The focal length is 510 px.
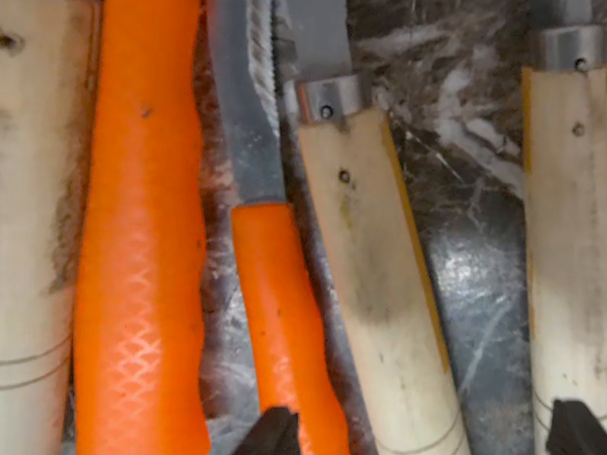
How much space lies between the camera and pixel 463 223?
0.131m

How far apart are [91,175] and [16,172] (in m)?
0.013

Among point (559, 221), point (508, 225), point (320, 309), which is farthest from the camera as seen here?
point (320, 309)

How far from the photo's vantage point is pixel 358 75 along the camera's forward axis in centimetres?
11.0

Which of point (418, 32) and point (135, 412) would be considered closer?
point (418, 32)

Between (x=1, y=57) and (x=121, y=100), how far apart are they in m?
0.023

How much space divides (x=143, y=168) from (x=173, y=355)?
0.152 feet

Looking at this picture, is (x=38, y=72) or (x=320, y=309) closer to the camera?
(x=38, y=72)

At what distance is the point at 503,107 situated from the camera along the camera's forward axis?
118 mm

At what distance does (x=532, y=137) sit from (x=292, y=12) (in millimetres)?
61

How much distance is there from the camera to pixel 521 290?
135 mm

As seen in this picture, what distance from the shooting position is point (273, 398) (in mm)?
145

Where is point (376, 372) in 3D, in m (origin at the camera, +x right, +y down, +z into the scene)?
(0.019, 0.032, 0.129)

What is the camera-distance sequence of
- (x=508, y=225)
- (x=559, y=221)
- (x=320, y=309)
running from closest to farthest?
1. (x=559, y=221)
2. (x=508, y=225)
3. (x=320, y=309)

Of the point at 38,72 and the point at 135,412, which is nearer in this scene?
the point at 38,72

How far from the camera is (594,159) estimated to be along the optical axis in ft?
0.321

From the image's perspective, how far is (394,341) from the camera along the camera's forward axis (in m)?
0.124

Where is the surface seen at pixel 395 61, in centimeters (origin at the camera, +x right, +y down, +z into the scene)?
(2.2, -3.7, 11.9)

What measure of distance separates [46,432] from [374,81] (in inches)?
4.52

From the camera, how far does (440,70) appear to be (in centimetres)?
11.7

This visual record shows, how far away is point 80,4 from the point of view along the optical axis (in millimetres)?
117

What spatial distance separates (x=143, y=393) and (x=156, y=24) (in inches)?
3.30

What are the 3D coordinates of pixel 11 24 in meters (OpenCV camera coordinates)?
(-0.057, -0.039, 0.115)
